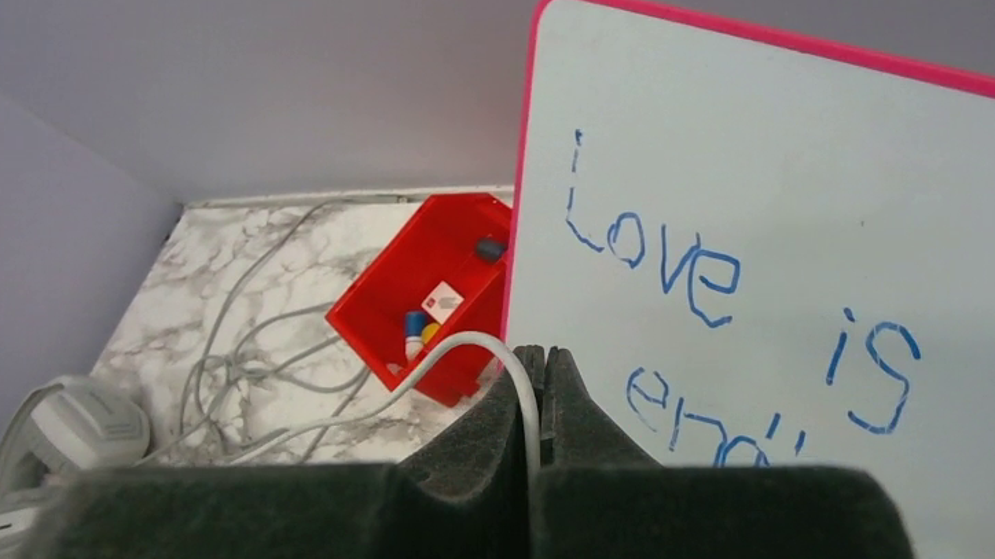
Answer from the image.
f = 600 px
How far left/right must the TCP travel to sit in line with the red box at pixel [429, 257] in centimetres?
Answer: 12.0 left
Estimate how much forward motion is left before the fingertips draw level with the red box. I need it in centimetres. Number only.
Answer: 28.6
